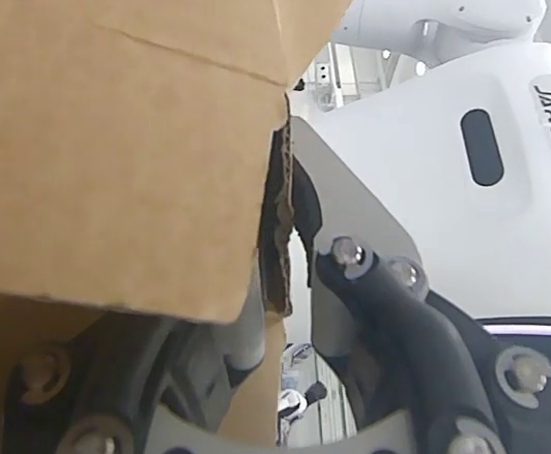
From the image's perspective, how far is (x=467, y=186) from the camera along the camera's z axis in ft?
1.213

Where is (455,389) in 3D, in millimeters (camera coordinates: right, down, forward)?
(24, 21, 69)

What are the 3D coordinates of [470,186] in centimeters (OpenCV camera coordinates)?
(14.6, -2.9, 36.8)

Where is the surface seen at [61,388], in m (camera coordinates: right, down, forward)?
(-0.030, 0.022, 0.075)

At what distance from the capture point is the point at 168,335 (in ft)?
0.265

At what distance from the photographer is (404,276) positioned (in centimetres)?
9.1

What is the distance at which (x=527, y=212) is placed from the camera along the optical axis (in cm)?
34.1

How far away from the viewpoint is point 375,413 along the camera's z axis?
84mm

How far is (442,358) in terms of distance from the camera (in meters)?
0.074

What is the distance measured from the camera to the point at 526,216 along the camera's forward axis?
341 millimetres

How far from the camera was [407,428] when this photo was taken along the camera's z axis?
2.67 inches

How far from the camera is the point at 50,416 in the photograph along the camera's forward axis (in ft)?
0.239

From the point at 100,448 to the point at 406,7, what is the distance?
51.7cm

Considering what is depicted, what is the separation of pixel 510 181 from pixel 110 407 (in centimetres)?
34.6
